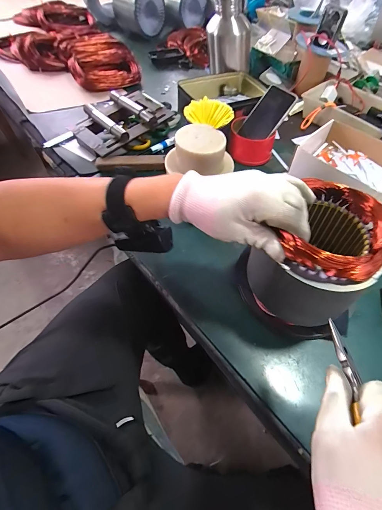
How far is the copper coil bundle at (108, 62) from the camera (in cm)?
79.8
